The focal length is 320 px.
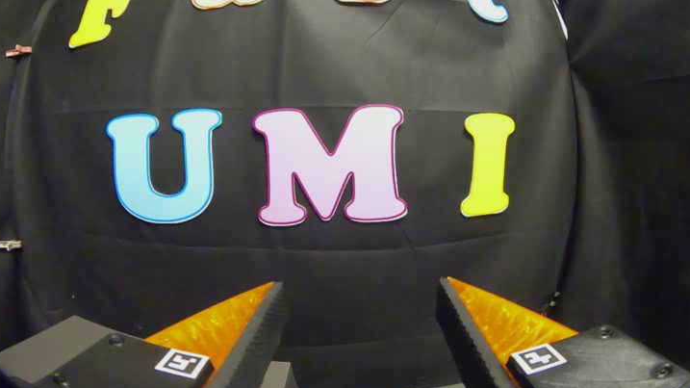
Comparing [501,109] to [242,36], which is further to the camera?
[501,109]

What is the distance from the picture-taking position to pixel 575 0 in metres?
0.631

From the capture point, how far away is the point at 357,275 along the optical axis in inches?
29.46

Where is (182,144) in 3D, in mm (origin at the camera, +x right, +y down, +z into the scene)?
(-395, -125, 683)

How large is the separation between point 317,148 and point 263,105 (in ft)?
0.578

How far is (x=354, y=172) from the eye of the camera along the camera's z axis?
0.732m

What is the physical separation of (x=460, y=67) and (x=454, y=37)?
111 millimetres

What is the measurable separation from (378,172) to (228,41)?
0.541 m

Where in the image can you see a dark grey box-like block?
(57, 348)

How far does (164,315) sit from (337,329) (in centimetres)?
47.2

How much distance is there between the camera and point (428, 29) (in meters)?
0.726

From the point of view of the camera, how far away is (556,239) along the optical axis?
813 mm

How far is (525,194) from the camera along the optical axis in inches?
31.14

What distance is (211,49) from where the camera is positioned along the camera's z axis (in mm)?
671

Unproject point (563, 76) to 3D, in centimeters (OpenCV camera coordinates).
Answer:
(71.6, -42.0, 78.1)

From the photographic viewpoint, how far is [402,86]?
73.1cm
